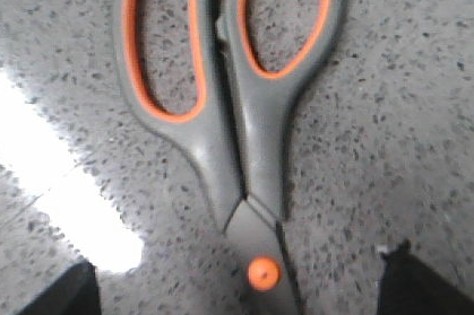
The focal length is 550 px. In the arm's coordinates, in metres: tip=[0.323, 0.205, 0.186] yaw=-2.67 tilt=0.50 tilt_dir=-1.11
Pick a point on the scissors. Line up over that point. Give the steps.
Scissors: pixel (231, 134)
Going straight down, the gripper lands at: (244, 273)
Error right in the picture ~ -0.003 m
Error up in the picture ~ 0.044 m
Picture right, in the arm's axes = (cos(yaw), sin(yaw)) = (cos(-2.67), sin(-2.67)) = (-0.891, -0.454)
Picture up, in the arm's axes = (-sin(yaw), cos(yaw)) = (0.454, -0.891)
Move = error right * picture right + error up * picture up = -0.003 * (-0.891, -0.454) + 0.044 * (0.454, -0.891) = (0.023, -0.038) m
New position = tip + move = (0.323, 0.205) + (0.023, -0.038) = (0.346, 0.167) m
Distance to move = sqrt(0.023**2 + (-0.038)**2) = 0.044 m
Lined up before the move (within 0.02 m)? 0.044 >= 0.02, so no
